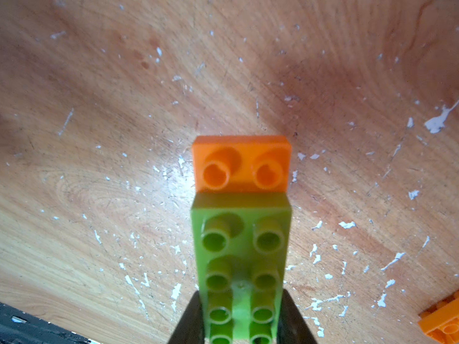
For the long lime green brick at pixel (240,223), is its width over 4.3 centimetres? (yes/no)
No.
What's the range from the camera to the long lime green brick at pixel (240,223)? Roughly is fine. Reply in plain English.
Along the camera's viewing axis, the long lime green brick at pixel (240,223) is 7 centimetres out.
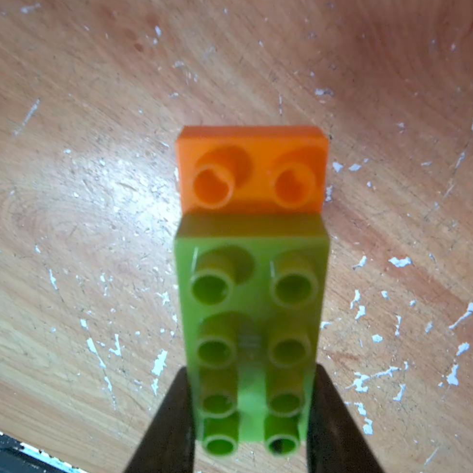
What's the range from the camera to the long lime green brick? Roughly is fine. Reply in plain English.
Along the camera's viewing axis, the long lime green brick is 7 centimetres out.
